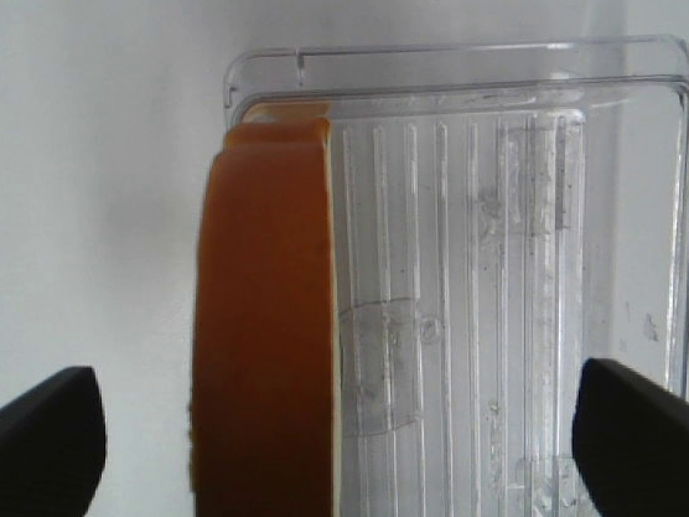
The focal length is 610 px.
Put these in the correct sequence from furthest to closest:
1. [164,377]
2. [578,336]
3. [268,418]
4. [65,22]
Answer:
1. [578,336]
2. [164,377]
3. [65,22]
4. [268,418]

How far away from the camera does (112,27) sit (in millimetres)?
194

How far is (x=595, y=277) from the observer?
0.24 metres

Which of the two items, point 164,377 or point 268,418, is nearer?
point 268,418

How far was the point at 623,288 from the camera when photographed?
0.788 ft

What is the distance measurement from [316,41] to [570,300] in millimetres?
135

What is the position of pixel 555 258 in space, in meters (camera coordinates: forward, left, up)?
(0.233, -0.080, 0.000)

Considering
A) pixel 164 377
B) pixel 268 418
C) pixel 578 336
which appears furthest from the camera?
pixel 578 336

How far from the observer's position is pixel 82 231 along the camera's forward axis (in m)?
0.20

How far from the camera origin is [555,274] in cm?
23.4

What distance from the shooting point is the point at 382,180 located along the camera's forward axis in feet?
0.71

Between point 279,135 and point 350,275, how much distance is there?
11.9cm

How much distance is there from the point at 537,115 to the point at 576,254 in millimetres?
55

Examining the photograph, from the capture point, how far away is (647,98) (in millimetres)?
226

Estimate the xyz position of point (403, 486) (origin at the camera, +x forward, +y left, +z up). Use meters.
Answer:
(0.242, -0.023, -0.089)

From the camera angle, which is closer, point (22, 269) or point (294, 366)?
point (294, 366)

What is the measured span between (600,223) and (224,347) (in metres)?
0.19

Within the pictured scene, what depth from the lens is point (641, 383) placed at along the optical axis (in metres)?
0.11

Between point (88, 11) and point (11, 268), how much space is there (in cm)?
8.7

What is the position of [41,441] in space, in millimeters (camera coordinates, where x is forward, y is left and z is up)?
(97, 48, -29)

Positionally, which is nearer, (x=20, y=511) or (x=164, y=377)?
(x=20, y=511)

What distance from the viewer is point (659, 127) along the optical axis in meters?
0.23

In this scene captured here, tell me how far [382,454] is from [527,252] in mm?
95
